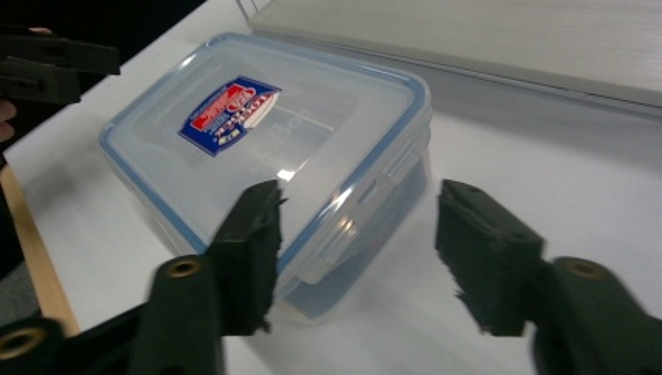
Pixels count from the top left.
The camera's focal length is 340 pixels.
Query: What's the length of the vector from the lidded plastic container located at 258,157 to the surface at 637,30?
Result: 22.9 cm
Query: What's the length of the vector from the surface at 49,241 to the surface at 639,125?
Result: 43.1 cm
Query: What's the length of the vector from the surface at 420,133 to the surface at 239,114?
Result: 9.4 cm
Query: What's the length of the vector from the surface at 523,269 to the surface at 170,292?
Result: 6.9 cm
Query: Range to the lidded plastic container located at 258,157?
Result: 15.7 cm
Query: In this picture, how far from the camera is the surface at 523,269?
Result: 6.9 cm
